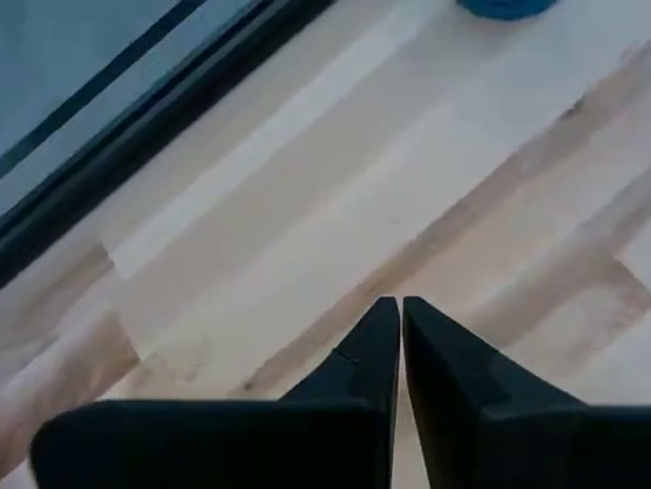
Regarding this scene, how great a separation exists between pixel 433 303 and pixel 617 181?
0.320 feet

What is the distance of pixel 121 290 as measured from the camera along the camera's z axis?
247 mm

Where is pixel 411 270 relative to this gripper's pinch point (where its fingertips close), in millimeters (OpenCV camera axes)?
(23, -8, 93)

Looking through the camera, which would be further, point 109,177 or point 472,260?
point 109,177

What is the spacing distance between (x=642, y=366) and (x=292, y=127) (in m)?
0.198

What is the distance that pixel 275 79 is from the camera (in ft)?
0.837

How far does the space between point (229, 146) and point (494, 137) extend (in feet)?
0.467

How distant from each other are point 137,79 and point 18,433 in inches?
8.14

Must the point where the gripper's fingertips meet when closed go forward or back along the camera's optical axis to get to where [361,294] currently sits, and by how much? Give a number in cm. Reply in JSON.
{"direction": "forward", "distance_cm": 9.7}

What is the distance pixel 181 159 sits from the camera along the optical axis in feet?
0.851

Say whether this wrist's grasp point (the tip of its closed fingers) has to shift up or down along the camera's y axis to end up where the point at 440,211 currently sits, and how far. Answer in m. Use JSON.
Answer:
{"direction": "up", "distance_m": 0.036}

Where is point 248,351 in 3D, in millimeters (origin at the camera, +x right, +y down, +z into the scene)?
(-37, 52, 215)

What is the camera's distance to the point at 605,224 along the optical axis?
0.594 ft

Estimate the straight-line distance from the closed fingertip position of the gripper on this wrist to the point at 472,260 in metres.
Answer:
0.100

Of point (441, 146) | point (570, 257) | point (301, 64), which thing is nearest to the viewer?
point (570, 257)

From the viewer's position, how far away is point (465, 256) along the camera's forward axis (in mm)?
196

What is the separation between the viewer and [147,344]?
9.17 inches

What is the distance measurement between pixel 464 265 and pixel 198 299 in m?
0.134

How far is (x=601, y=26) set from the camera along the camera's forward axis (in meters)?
0.205

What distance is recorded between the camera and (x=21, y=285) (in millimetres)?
270

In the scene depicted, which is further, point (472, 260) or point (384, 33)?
point (384, 33)

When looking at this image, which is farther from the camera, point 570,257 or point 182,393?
point 182,393

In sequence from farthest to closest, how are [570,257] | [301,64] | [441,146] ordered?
[301,64], [441,146], [570,257]

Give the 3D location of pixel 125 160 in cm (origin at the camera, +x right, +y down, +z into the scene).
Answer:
(-11.6, -4.9, 26.3)

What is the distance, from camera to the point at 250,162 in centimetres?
24.4

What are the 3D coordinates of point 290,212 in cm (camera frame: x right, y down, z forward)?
(-1.7, -1.6, 22.8)
